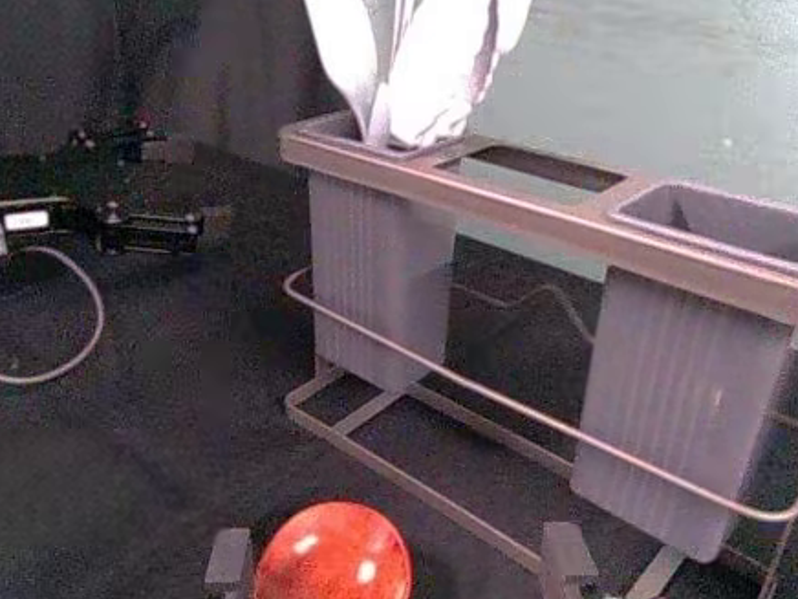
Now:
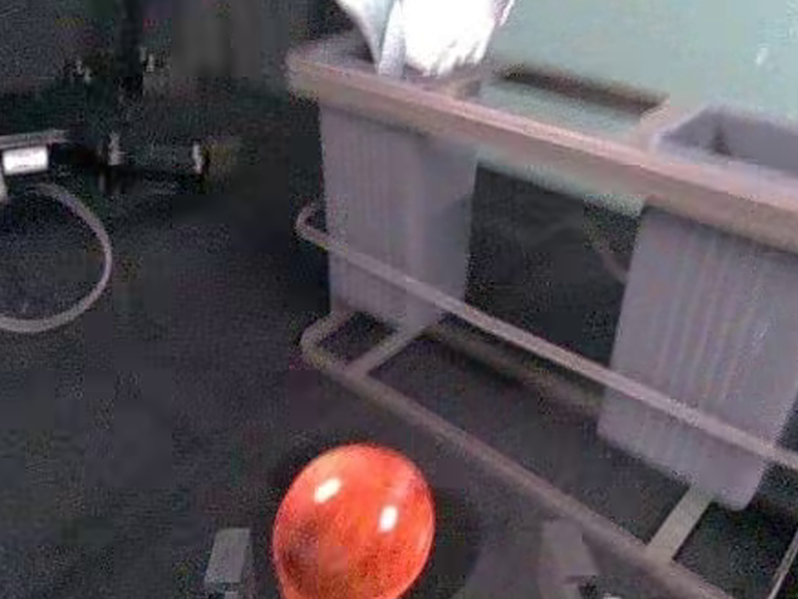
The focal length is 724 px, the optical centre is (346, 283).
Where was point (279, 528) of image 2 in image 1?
[260, 578]
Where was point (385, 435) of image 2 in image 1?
[363, 494]
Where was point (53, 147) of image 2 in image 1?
[54, 210]
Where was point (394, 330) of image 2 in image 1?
[375, 392]
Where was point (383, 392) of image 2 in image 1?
[363, 453]
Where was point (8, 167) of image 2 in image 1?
[9, 227]
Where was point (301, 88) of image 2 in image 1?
[292, 158]
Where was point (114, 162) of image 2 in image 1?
[112, 220]
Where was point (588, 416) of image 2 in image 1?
[561, 477]
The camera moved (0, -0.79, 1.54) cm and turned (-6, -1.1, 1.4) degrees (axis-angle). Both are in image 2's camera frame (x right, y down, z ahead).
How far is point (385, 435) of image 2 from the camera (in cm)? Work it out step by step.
Same point in image 1: (363, 494)
Lens distortion: small
Corrected for the turn = (363, 494) rotated by (6, 1.1, -1.4) degrees = (380, 413)
Parallax in y = 413 - 435 = -22 px
Pixels from centre = 413 - 283 = 130 px
Depth = (focal length * move down - pixels from centre * move ahead) / parallax = (724 * (-0.79) - 130 * 1.54) / (-22) = (-571.96 - 200.2) / (-22) = -772.16 / (-22) = 35.1 cm
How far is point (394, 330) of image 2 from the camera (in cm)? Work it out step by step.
Same point in image 1: (375, 392)
Lens distortion: small
Corrected for the turn = (375, 392) rotated by (6, 1.1, -1.4) degrees = (390, 315)
Parallax in y = 315 - 330 = -15 px
Pixels from centre = 315 - 283 = 32 px
Depth = (focal length * move down - pixels from centre * move ahead) / parallax = (724 * (-0.79) - 32 * 1.54) / (-15) = (-571.96 - 49.28) / (-15) = -621.24 / (-15) = 41.4 cm
